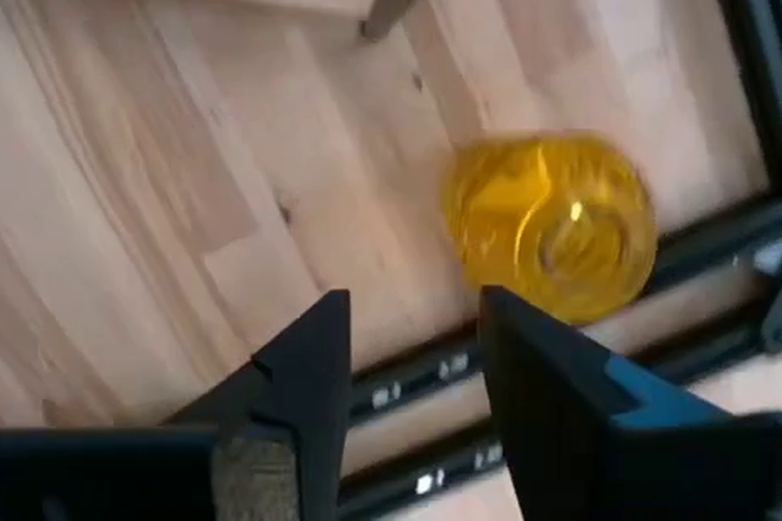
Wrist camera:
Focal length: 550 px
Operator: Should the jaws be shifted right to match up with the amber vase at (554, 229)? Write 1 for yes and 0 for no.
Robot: 1
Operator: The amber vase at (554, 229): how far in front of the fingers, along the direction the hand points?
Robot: Around 0.072 m forward.
